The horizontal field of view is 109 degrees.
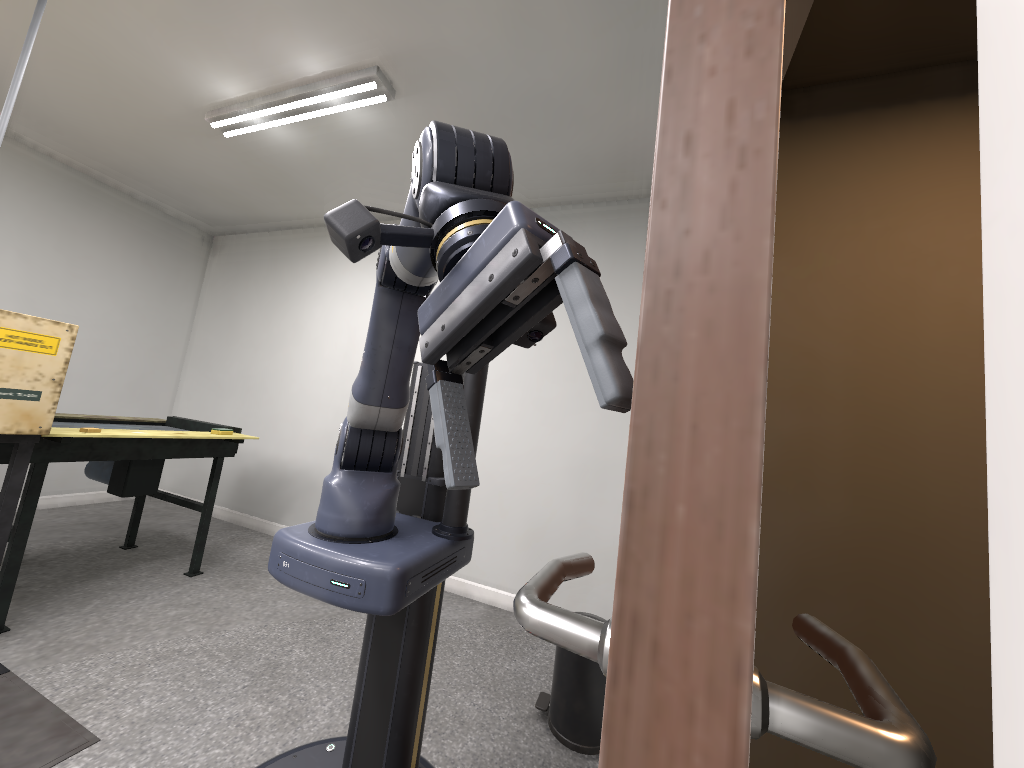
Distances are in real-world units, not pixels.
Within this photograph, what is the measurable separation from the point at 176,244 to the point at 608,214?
409.2cm

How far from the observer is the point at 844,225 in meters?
1.068

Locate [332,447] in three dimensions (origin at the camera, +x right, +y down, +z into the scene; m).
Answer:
(-1.432, 0.506, 2.918)

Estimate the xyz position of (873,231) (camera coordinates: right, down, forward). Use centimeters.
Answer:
(103.0, -43.4, 104.2)

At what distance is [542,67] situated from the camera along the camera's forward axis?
1.616 meters

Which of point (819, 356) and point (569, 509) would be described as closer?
point (819, 356)

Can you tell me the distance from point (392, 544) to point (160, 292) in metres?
4.382

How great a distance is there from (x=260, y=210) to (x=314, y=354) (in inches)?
53.60

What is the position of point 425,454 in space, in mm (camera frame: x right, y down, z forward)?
(-211, 172, 891)

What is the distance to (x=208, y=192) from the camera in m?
3.013

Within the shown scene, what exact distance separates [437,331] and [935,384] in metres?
1.346

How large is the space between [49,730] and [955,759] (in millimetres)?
2479

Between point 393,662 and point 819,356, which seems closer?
point 393,662

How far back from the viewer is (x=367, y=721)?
829 millimetres

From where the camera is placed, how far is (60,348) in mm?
1460

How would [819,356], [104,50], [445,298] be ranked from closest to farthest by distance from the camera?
[445,298]
[819,356]
[104,50]

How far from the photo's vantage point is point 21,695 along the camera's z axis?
1.245m

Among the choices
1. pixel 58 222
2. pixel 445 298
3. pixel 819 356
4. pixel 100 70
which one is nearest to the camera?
pixel 445 298

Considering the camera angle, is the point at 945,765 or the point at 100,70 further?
the point at 100,70

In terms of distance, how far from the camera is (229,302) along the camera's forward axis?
3.619m

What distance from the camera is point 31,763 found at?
1037mm

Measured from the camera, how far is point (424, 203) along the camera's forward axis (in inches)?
10.05

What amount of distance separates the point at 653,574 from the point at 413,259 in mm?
391
